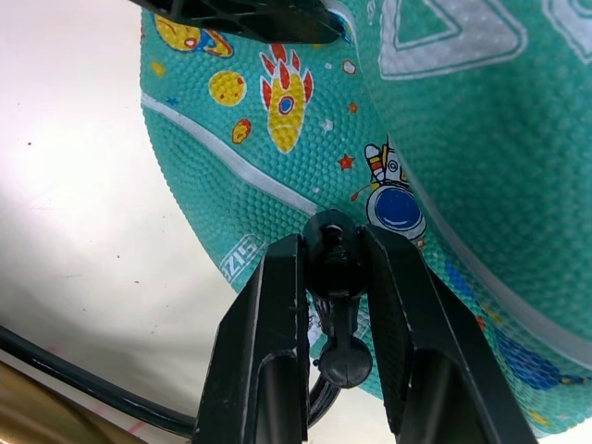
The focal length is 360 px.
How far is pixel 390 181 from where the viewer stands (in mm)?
110

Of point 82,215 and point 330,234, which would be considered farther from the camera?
point 82,215

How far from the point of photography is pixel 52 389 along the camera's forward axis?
0.529 ft

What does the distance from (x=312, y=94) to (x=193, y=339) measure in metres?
0.14

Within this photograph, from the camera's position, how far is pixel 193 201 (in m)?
0.13

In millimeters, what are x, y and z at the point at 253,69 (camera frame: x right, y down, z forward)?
(-13, -49, 119)

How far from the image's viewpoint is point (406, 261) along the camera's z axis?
7.7cm

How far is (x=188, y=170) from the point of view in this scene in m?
0.13

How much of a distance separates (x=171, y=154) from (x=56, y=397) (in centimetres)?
12.1

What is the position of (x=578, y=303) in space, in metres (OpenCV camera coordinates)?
(0.052, 0.015, 0.065)

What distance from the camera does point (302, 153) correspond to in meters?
0.12

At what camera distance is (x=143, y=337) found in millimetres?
180

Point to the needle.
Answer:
(333, 253)

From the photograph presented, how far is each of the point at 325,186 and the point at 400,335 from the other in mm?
60

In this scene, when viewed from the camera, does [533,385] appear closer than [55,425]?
Yes

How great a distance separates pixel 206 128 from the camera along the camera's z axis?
12.4 centimetres

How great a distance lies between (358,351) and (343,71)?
8.1 centimetres

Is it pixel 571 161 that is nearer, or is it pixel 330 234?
pixel 571 161
